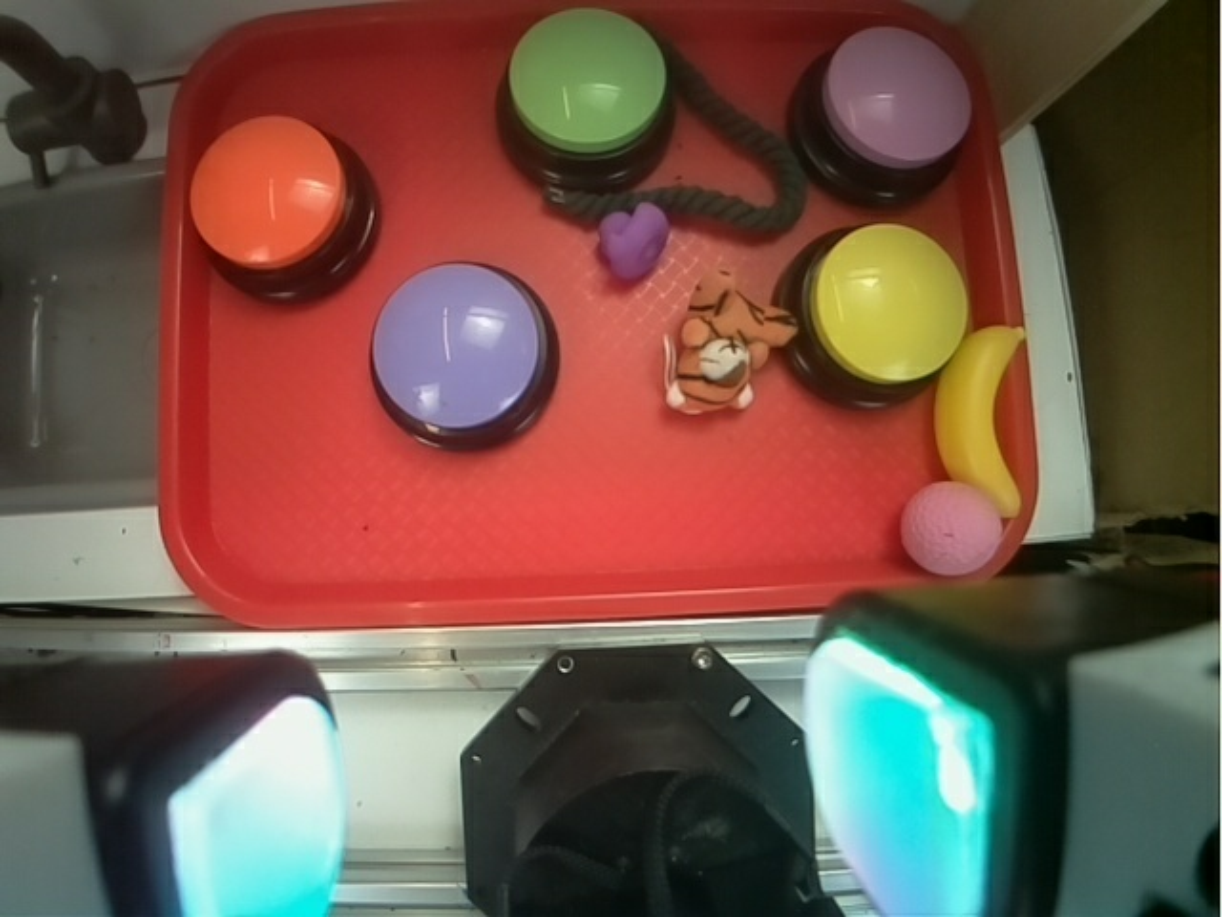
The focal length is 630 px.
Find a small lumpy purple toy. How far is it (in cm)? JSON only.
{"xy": [631, 241], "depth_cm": 27.6}
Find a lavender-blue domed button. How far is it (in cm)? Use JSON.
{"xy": [461, 342], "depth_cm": 26.9}
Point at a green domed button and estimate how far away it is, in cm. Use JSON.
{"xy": [587, 83], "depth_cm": 27.6}
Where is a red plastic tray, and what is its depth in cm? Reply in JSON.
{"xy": [327, 553], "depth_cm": 29.4}
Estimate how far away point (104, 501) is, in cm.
29.8
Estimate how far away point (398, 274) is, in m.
0.30
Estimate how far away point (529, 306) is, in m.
0.27
